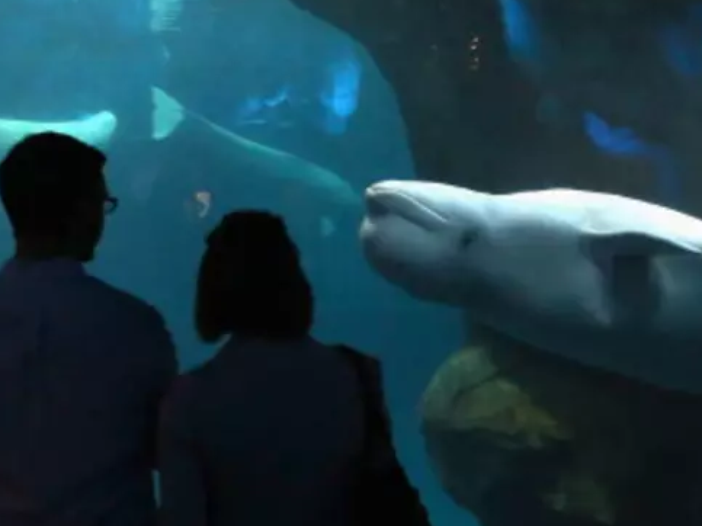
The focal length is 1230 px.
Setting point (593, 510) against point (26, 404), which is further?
point (593, 510)

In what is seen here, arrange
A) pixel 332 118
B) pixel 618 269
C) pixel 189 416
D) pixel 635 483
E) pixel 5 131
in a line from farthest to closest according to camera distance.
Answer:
pixel 332 118
pixel 5 131
pixel 635 483
pixel 618 269
pixel 189 416

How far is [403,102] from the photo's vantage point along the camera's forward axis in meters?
6.84

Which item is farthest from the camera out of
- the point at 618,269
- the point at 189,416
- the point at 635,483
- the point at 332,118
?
the point at 332,118

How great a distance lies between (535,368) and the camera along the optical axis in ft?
19.0

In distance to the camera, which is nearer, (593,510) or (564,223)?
(564,223)

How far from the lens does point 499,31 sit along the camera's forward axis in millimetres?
6645

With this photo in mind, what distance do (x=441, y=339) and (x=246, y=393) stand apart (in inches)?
315

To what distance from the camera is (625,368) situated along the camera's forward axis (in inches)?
196

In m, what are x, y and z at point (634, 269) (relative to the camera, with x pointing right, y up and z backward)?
(1.06, -0.02, -4.54)

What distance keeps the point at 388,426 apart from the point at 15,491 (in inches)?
25.4

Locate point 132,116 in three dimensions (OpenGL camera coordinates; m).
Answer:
(-1.95, 1.32, -11.38)

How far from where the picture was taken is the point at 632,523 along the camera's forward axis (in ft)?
19.7

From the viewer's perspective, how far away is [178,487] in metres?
2.12

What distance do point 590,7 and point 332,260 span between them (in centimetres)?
491

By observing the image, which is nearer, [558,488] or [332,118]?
[558,488]

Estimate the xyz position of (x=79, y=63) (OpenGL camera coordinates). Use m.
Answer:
(-2.38, 1.76, -11.15)

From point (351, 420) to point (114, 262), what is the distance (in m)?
9.83

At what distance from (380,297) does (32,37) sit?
13.2ft

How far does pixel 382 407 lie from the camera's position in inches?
86.8

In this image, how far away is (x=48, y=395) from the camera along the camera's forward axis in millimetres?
2148

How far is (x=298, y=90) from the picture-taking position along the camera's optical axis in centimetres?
1275

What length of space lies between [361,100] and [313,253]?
2.58 meters
